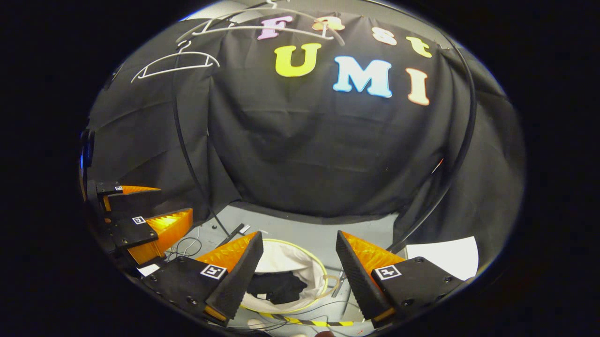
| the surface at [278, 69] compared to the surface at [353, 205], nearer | The surface at [278, 69]. |
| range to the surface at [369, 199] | 1073 millimeters. |
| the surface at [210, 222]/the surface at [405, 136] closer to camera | The surface at [405, 136]. |
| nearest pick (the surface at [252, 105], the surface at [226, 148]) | The surface at [252, 105]. |
